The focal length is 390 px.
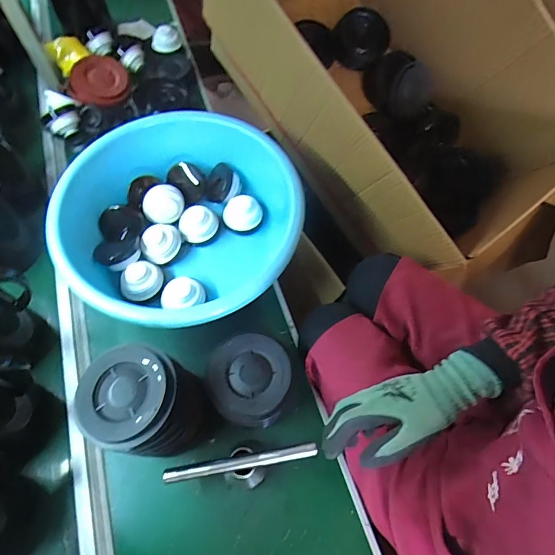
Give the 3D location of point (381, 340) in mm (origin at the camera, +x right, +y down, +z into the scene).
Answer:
(151, 91, 573)

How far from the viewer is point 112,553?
505 millimetres

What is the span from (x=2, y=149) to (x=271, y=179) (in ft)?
1.420

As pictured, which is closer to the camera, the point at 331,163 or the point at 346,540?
the point at 346,540

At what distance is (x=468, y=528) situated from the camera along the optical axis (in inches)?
16.87

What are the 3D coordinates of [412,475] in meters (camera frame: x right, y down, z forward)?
(0.167, 0.244, 0.487)

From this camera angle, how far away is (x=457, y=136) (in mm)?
940

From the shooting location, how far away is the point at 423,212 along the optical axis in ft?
2.009

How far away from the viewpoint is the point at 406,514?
0.481 metres

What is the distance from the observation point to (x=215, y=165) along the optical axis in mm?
722

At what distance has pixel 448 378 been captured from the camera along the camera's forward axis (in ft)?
1.331

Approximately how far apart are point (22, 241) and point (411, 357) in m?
0.645

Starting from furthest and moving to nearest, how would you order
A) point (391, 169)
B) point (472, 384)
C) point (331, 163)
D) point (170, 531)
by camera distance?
point (331, 163) → point (391, 169) → point (170, 531) → point (472, 384)

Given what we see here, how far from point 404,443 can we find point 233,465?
0.233m

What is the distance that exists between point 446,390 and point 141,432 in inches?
13.08

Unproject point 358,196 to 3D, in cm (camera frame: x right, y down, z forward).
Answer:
(15.2, -15.1, 73.5)

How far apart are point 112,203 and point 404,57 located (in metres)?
0.707

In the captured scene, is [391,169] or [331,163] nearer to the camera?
[391,169]

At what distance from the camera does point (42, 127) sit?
735mm

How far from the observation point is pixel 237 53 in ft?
2.287

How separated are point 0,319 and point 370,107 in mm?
869

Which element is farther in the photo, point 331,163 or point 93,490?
point 331,163

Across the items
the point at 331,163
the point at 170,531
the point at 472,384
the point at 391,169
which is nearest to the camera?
the point at 472,384
